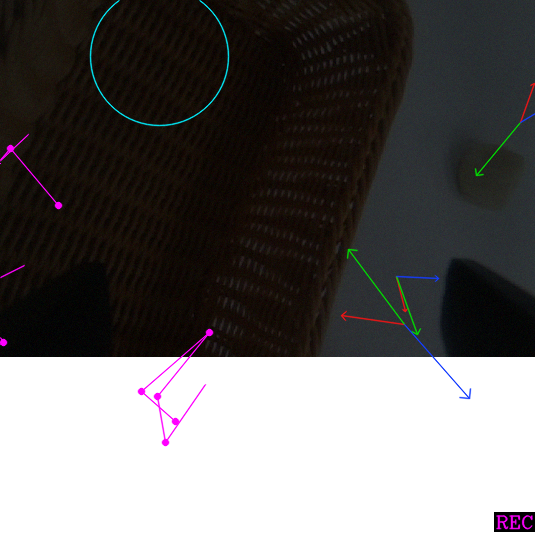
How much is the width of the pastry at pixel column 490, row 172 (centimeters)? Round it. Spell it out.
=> five centimetres
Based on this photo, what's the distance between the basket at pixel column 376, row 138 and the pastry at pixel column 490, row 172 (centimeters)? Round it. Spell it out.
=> twenty-three centimetres
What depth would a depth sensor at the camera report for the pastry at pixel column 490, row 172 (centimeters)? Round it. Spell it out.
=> forty-eight centimetres
